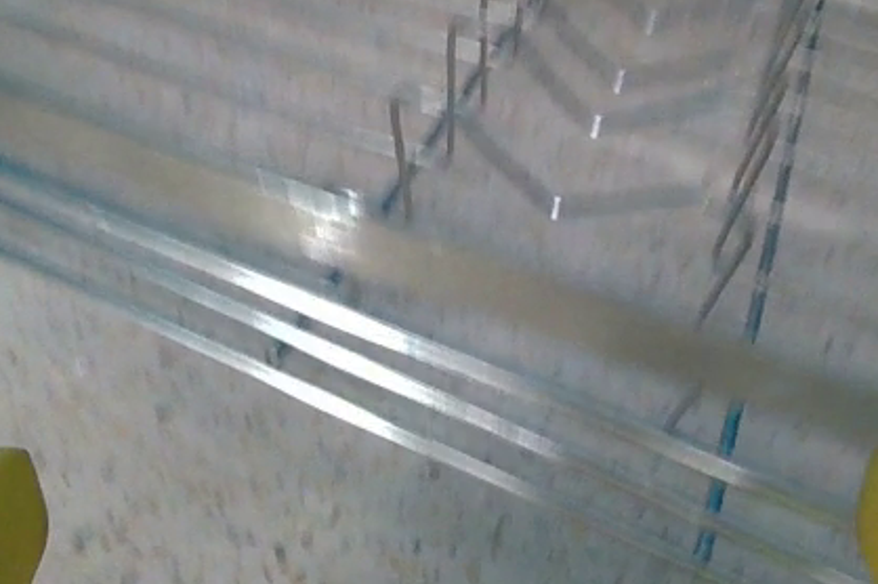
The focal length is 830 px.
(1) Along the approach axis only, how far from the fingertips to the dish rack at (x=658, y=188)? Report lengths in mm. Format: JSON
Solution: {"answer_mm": 200}
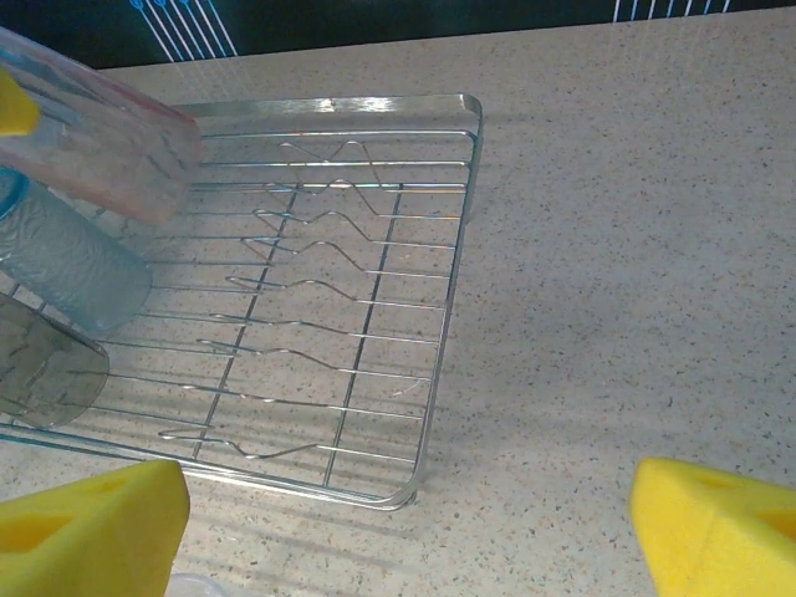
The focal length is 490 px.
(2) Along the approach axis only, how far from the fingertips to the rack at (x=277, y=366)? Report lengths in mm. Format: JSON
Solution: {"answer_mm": 284}
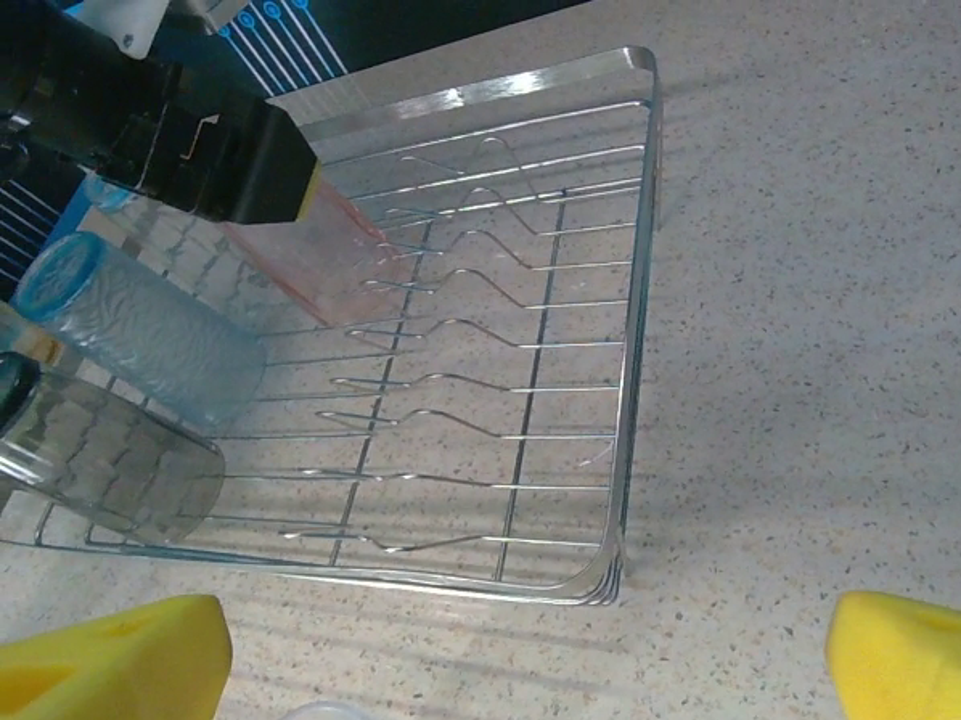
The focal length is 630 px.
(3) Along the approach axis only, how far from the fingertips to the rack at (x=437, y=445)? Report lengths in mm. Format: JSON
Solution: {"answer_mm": 288}
